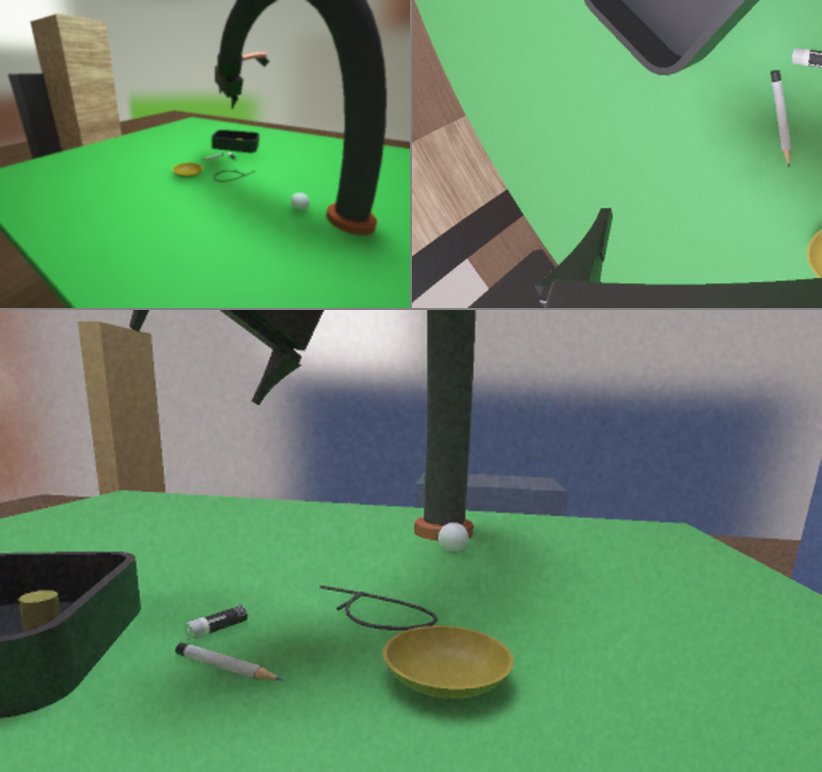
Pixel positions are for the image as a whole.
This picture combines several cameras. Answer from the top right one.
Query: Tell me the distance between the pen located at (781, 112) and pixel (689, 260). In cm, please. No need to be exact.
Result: 25 centimetres
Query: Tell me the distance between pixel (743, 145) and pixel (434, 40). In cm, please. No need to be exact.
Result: 61 centimetres
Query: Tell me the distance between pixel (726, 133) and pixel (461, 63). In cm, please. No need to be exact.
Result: 48 centimetres
